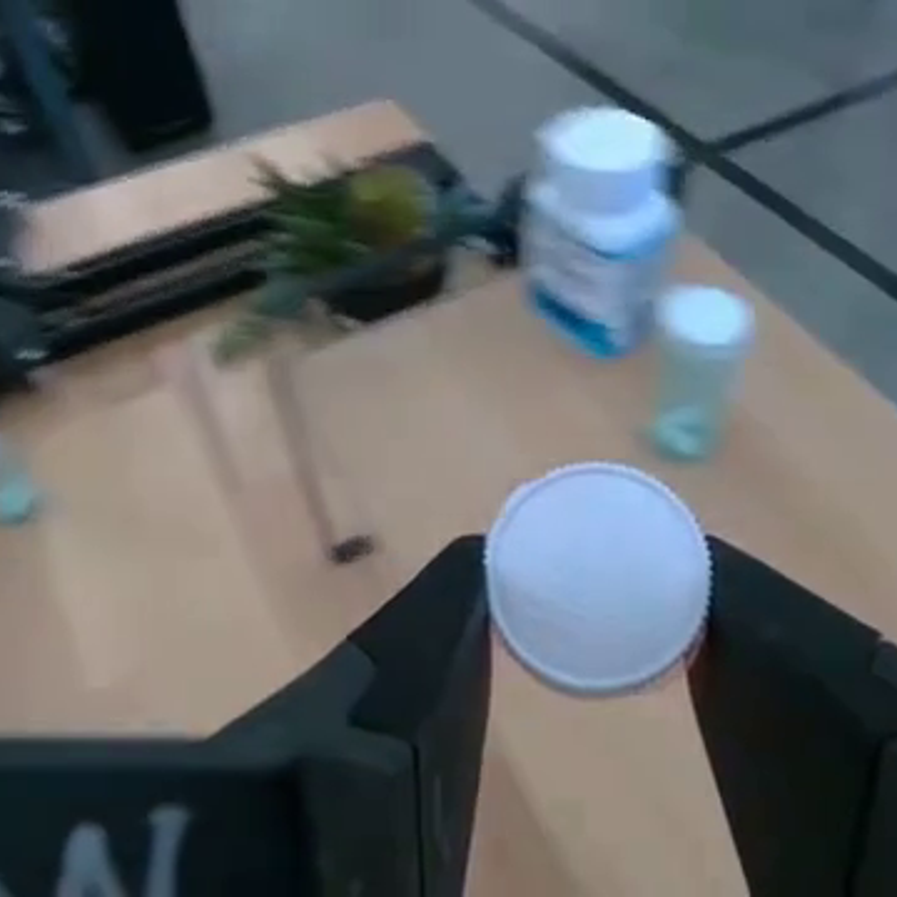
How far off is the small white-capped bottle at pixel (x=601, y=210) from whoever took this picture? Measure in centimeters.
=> 27.9
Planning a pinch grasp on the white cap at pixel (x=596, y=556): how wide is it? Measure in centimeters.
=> 2.5
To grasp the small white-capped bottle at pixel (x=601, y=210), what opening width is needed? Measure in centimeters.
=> 5.8
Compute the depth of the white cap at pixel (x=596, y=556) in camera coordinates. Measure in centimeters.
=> 9.2
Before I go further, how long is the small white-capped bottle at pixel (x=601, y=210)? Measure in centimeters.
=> 9.0
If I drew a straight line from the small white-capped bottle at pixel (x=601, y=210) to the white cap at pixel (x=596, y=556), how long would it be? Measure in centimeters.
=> 21.0
